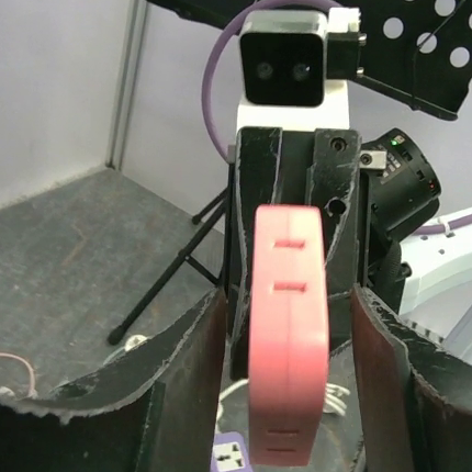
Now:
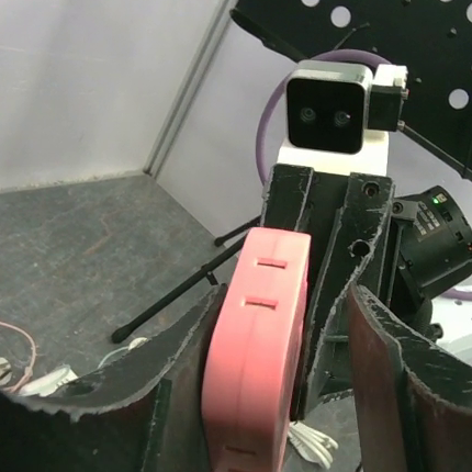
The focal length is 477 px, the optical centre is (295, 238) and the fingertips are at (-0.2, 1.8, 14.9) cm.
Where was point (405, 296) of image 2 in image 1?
[375, 242]
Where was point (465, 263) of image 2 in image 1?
[429, 202]
